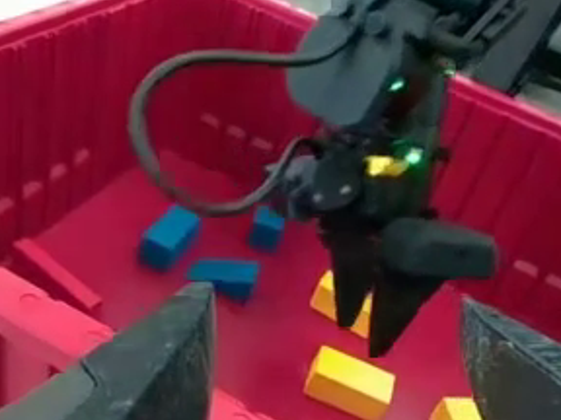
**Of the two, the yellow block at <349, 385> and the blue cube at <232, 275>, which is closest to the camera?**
the yellow block

